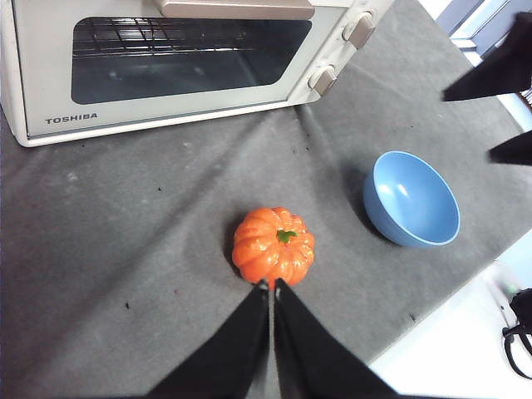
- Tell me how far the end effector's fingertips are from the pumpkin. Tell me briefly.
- 22.0 centimeters from the fingertips.
